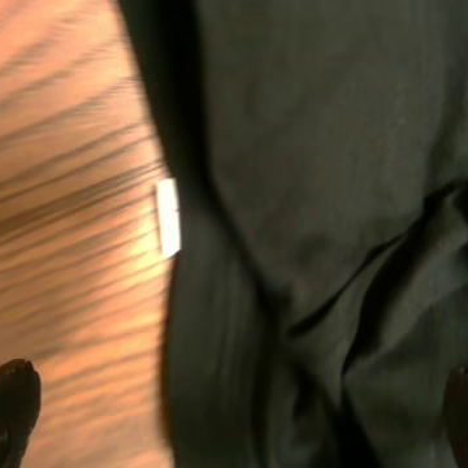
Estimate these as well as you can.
**Question:** what's the forward distance to the black cloth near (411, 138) from the fingertips along the tool axis
Use centimetres. Use a full sentence.
**Answer:** The black cloth lies ahead of the gripper tips, along the gripper axis, by 10.3 centimetres.

**Question:** Operator check: the black cloth left or right of TCP? Use a full sentence.
**Answer:** The lateral correction needed for the black cloth is to the right.

